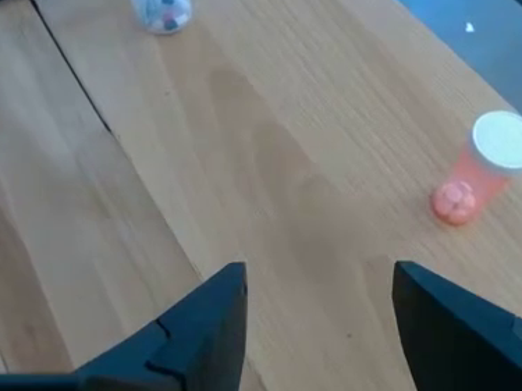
the pink-red medicine bottle gripper-relative location:
right 7.0 cm; up 1.3 cm; forward 7.0 cm
